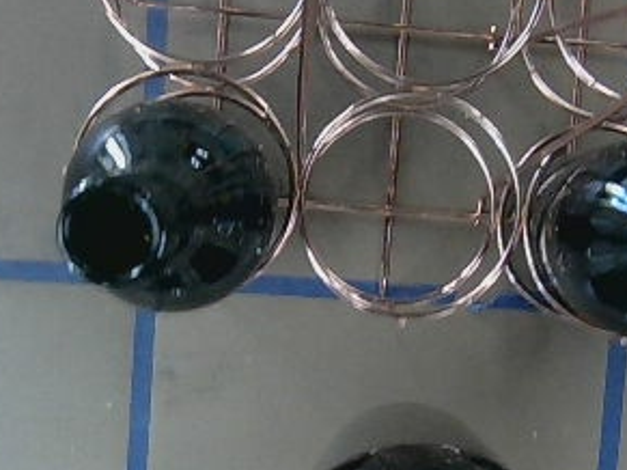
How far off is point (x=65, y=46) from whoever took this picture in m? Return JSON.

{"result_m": 0.501}

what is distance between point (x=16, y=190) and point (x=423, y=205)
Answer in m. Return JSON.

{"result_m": 0.202}

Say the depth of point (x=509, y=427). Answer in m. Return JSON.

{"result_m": 0.500}

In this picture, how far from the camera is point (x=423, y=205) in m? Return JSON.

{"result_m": 0.498}

